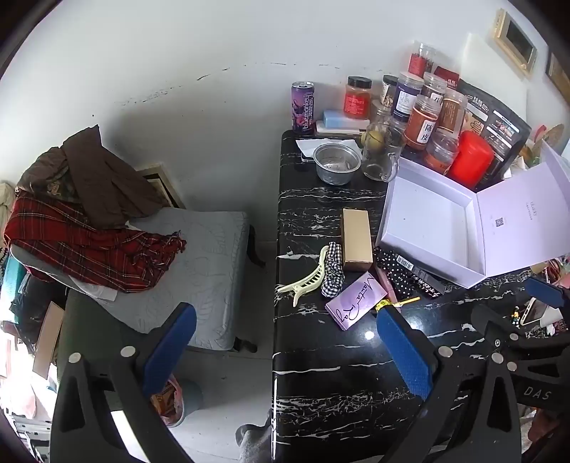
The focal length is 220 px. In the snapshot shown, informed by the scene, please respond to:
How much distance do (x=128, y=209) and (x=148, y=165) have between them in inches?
7.62

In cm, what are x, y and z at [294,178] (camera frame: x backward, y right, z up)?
(-45.6, 2.1, 13.4)

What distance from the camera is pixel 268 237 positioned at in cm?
106.5

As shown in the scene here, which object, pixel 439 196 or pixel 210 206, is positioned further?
pixel 210 206

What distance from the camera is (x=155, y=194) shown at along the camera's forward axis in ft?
2.280

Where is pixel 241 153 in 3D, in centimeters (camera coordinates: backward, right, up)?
(-64.6, -13.8, 27.8)

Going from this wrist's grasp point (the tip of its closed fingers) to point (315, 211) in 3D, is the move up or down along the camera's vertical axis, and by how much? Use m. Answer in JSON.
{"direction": "up", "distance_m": 0.091}

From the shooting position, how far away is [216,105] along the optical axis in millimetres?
498

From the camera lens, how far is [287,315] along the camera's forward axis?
1.037ft

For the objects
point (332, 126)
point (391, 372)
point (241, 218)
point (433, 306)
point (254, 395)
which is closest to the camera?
point (391, 372)

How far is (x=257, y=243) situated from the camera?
109.7 cm

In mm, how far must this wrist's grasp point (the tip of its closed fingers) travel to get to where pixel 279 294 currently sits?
210

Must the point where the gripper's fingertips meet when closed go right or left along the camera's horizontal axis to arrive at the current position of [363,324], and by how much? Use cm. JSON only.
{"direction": "right", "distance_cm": 12.0}

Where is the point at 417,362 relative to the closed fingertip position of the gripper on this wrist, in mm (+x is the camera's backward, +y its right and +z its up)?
(65, 53, -13)

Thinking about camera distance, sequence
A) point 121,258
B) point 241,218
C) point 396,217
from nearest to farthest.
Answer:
point 396,217 → point 121,258 → point 241,218

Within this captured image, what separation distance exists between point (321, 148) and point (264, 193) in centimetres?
40.4

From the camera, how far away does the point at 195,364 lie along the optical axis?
0.907 metres

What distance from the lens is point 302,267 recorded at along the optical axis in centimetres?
35.3

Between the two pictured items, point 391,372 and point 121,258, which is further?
point 121,258

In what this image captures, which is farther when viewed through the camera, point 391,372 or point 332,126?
point 332,126

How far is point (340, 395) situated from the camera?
0.816 feet

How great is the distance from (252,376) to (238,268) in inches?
23.30

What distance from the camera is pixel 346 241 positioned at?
1.088 feet

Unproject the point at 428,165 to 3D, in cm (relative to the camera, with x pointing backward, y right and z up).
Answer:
(-41.1, 33.8, 17.7)

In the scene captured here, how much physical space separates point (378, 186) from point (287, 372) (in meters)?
0.402

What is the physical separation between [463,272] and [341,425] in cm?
31.5

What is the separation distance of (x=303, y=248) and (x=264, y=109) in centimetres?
40.6
